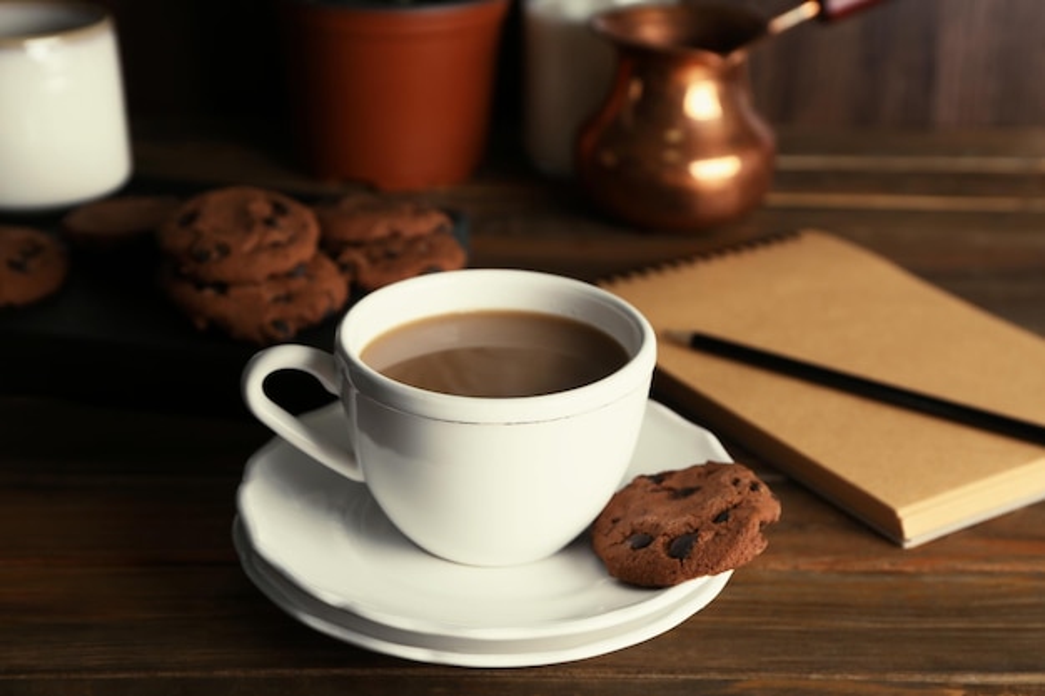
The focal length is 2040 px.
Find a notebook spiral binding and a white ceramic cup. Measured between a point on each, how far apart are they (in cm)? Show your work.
Notebook spiral binding: at (703, 257), depth ≈ 85.9 cm
White ceramic cup: at (473, 441), depth ≈ 57.1 cm
Gap in the image plane ≈ 11.1 cm
Depth gap = 85.9 - 57.1 = 28.8 cm
Total distance = √(gap in the image plane² + depth gap²) = √(11.1² + 28.8²) = 30.9 cm
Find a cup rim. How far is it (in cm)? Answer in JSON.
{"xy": [494, 406], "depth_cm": 56.4}
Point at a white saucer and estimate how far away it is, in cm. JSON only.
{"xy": [456, 643], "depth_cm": 56.1}
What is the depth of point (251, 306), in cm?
69.6
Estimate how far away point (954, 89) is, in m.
1.07
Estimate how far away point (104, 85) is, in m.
0.87
